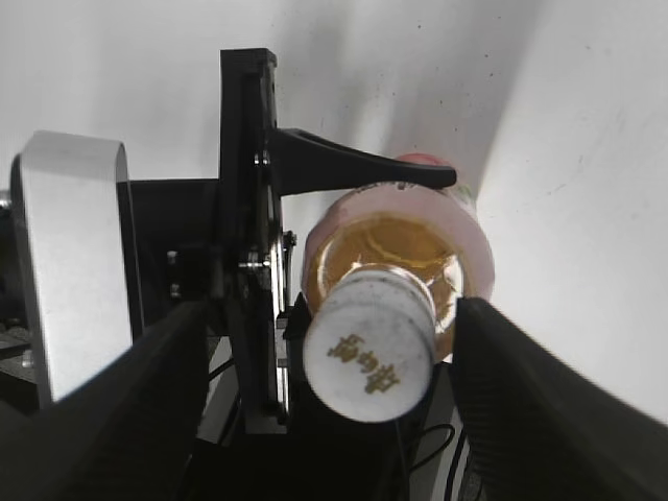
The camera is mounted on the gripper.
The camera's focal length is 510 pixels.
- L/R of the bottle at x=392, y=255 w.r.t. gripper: Right.
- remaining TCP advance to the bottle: 3 centimeters.
